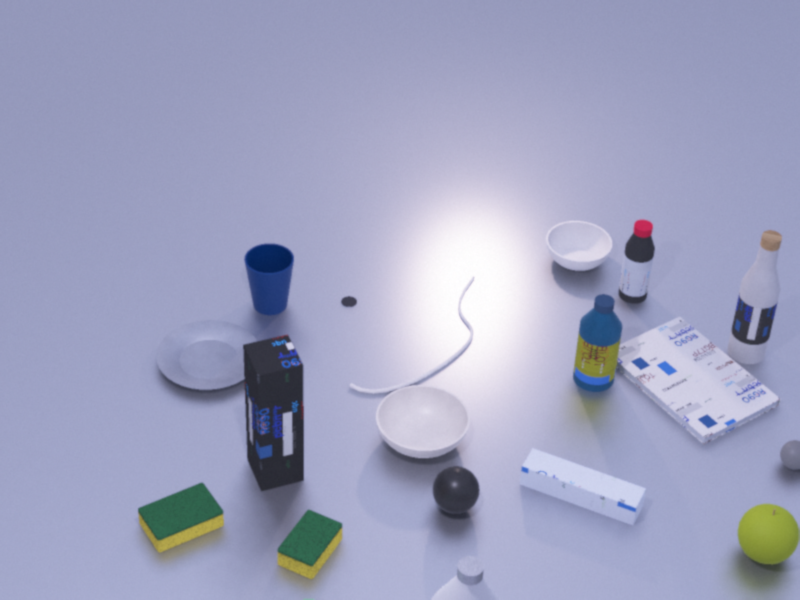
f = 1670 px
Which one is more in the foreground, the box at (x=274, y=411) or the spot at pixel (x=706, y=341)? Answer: the box at (x=274, y=411)
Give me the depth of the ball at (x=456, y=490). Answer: about 232 cm
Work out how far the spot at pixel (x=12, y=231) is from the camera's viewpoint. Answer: about 282 cm
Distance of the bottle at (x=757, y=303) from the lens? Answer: about 255 cm
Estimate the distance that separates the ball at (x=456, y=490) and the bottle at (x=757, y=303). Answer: about 58 cm
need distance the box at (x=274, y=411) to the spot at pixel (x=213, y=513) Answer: about 17 cm
